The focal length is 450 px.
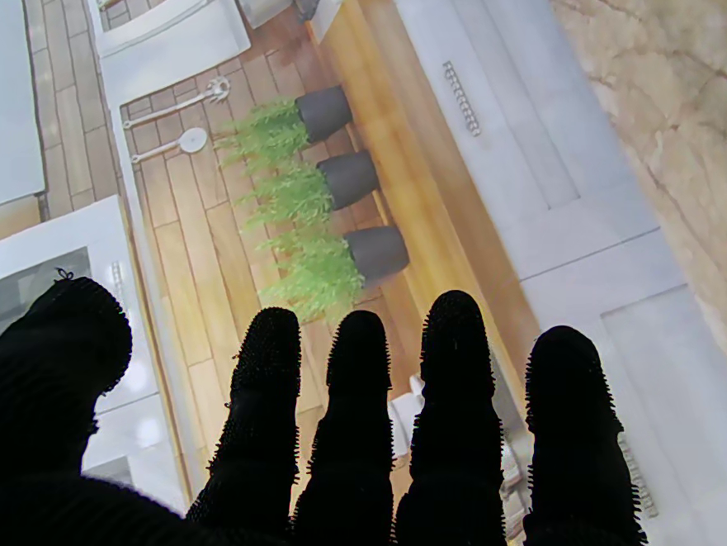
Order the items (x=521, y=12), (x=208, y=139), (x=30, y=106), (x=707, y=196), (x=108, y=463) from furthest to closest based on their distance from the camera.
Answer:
(x=30, y=106)
(x=208, y=139)
(x=521, y=12)
(x=108, y=463)
(x=707, y=196)

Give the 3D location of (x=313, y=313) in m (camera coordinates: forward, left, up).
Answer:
(0.410, 0.047, -0.037)

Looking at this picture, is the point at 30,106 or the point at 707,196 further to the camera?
the point at 30,106

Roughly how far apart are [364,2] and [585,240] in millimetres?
321

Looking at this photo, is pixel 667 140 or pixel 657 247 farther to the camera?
pixel 657 247

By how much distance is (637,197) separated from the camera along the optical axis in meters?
0.392

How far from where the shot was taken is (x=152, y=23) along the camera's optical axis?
0.523m

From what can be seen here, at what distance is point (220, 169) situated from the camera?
462mm

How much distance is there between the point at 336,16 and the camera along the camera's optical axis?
474 millimetres

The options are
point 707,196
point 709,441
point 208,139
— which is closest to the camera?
point 707,196

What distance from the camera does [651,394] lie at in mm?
365

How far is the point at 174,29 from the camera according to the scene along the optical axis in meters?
0.516

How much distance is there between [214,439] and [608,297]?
14.09 inches

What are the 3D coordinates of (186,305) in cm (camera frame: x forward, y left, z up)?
(42.5, 17.1, -3.1)

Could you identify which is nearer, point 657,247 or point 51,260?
point 657,247

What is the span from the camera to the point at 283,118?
0.469 metres

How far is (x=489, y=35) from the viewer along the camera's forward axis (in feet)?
1.441

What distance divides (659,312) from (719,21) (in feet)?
0.729

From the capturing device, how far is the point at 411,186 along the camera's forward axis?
43.2cm

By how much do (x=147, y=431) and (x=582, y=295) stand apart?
1.312ft

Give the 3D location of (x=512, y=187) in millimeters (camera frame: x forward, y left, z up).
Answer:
(416, -134, 76)

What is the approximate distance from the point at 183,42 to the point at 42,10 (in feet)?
0.732

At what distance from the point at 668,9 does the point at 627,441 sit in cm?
30.0
